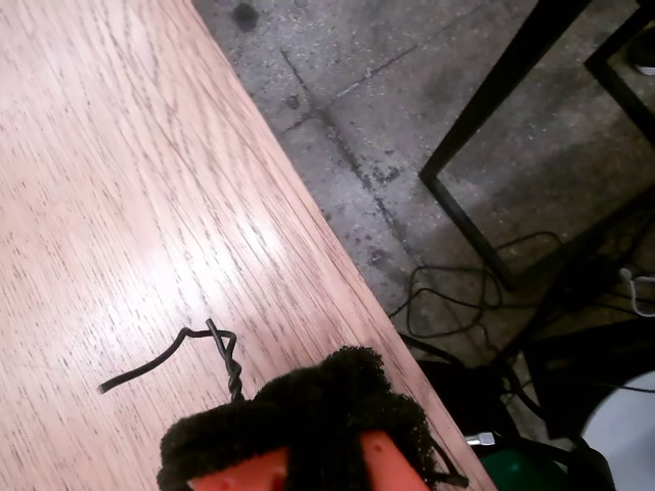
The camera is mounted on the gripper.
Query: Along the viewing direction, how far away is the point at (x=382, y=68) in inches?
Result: Maybe 26.1 inches.
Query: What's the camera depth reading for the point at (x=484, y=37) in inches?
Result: The depth is 25.6 inches.
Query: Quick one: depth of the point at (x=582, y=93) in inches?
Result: The point at (x=582, y=93) sits about 25.1 inches away.
